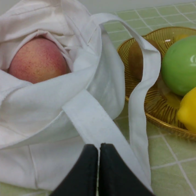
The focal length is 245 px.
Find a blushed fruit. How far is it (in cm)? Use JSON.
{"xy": [38, 60], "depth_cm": 31.0}
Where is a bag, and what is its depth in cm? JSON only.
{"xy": [0, 103], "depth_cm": 17.9}
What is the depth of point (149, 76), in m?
0.295
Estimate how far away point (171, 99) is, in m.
0.340
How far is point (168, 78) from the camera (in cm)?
31.8
